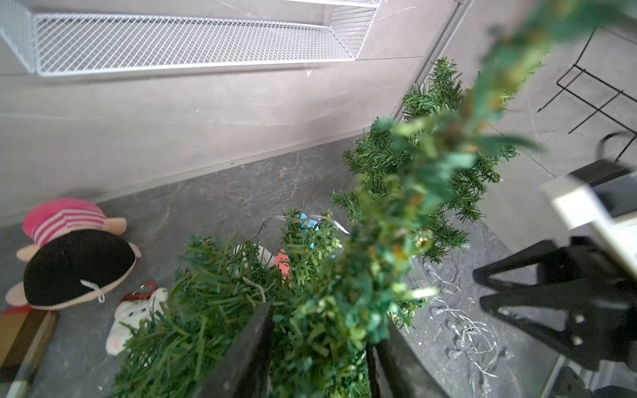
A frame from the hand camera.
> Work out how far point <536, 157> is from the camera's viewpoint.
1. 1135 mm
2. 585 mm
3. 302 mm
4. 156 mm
2.
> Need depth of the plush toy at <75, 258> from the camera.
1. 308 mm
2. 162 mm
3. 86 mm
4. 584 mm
1.
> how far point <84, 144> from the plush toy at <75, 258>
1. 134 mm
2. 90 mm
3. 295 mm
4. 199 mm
4.
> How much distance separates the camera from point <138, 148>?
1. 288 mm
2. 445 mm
2.
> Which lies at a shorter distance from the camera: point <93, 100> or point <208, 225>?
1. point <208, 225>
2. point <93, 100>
2.
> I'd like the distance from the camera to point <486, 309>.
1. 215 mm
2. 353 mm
1.
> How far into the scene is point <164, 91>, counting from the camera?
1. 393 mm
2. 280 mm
1.
